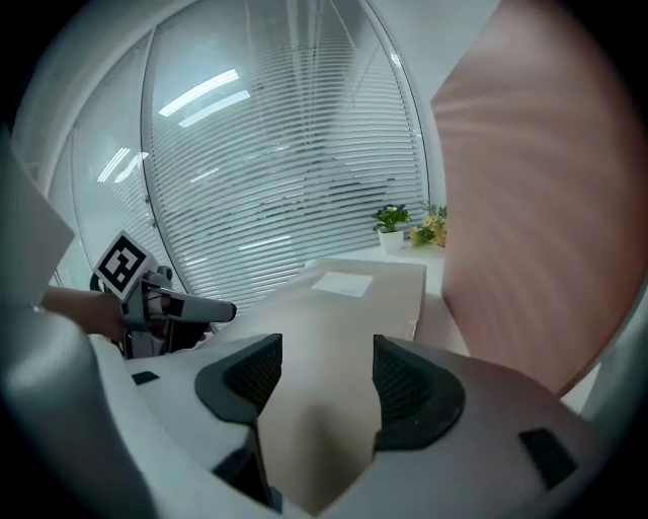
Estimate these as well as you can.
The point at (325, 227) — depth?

52.9 cm

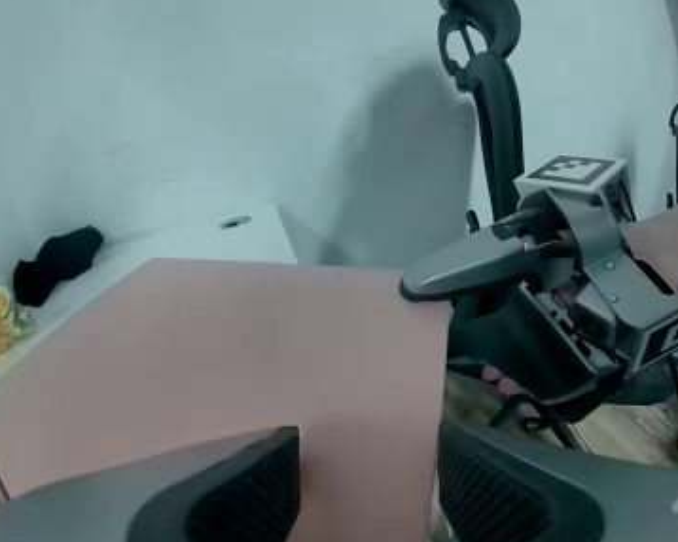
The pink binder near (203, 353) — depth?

13.2 cm

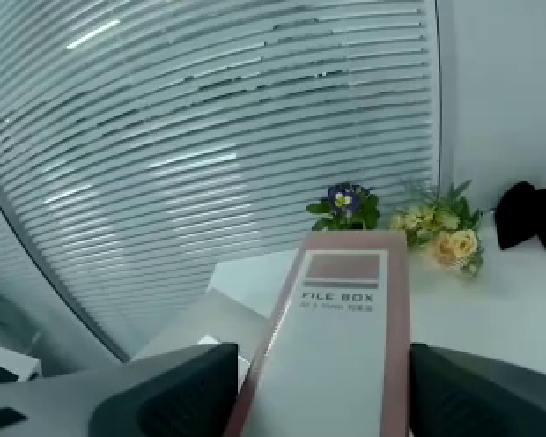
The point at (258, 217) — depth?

56.5 cm

